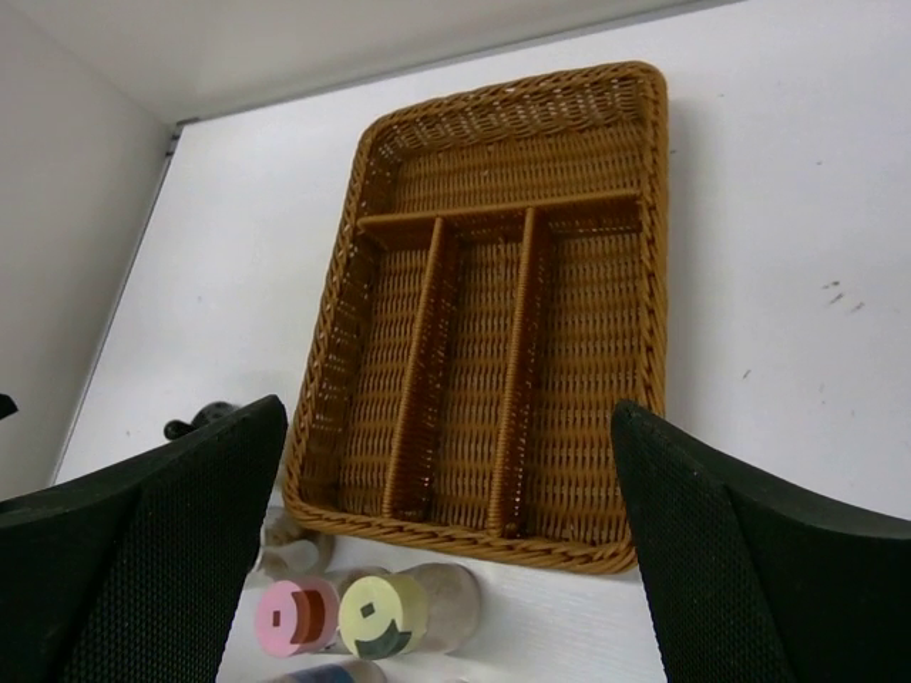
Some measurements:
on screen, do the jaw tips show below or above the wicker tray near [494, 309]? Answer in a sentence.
In the frame, the jaw tips are below the wicker tray near [494, 309].
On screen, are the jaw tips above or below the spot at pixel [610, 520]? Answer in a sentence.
In the picture, the jaw tips are above the spot at pixel [610, 520].
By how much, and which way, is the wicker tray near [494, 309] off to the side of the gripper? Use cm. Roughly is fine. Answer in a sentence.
The side offset from the fingertips to the wicker tray near [494, 309] works out to 3 cm right.
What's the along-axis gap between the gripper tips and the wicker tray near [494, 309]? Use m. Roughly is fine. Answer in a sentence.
The axial distance from the jaws to the wicker tray near [494, 309] is 0.25 m.
